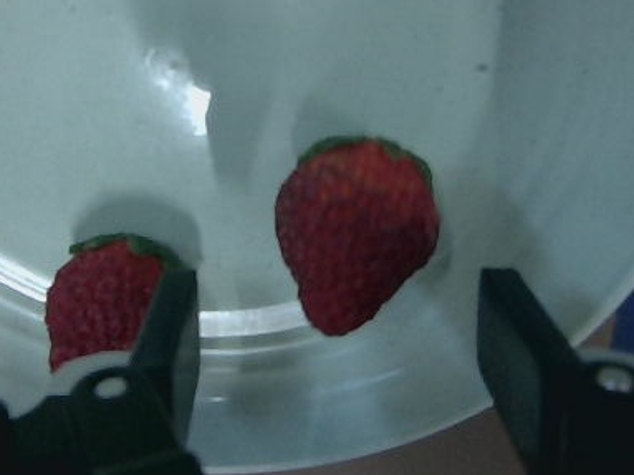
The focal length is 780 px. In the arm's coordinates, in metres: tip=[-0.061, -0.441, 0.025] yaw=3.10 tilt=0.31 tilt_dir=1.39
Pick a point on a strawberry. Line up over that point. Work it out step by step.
Strawberry: at (358, 219)
Where the gripper would land: (340, 302)
Offset right in the picture ≈ 0.003 m
Offset up in the picture ≈ 0.018 m
Picture right, in the arm's axes = (cos(yaw), sin(yaw)) = (cos(3.10), sin(3.10)) = (-0.999, 0.042)
Picture up, in the arm's axes = (-sin(yaw), cos(yaw)) = (-0.042, -0.999)
Move = offset right × picture right + offset up × picture up = 0.003 × (-0.999, 0.042) + 0.018 × (-0.042, -0.999) = (-0.004, -0.018) m
Target = tip + move = (-0.061, -0.441) + (-0.004, -0.018) = (-0.065, -0.459) m
Length of the move = √((-0.004)² + (-0.018)²) = 0.018 m
Lined up already (within 0.02 m)? 0.018 < 0.02, so yes
